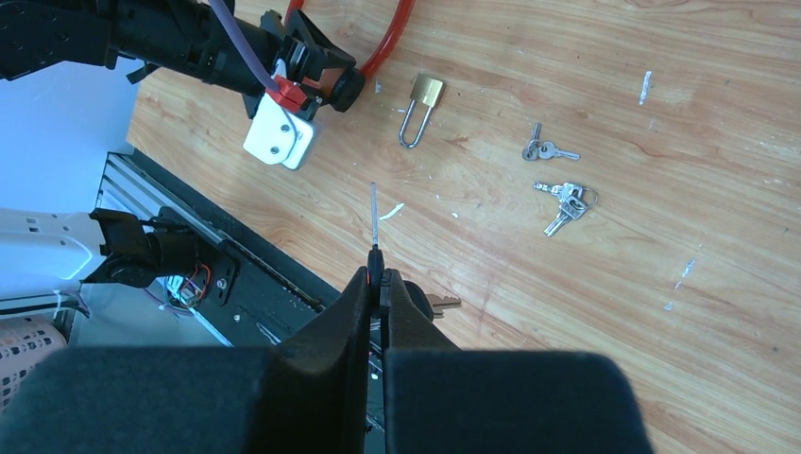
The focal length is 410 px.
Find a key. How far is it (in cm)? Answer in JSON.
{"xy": [574, 208], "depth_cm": 33.7}
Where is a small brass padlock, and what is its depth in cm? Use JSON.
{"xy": [429, 87], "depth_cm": 39.8}
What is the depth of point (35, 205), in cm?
68.0
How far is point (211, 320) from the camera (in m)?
0.576
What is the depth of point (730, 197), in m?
0.290
